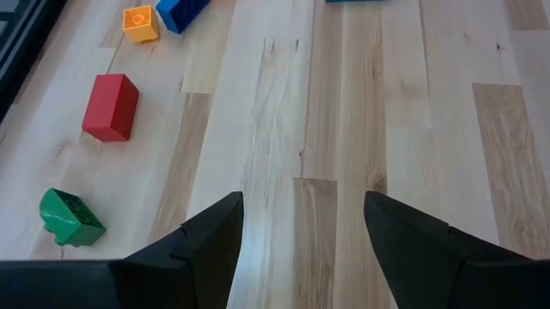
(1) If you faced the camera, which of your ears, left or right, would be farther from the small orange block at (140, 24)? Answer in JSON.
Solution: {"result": "left"}
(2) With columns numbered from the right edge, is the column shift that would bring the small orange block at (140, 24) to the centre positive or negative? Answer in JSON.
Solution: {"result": "negative"}
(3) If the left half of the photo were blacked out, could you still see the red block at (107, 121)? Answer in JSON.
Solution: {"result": "no"}
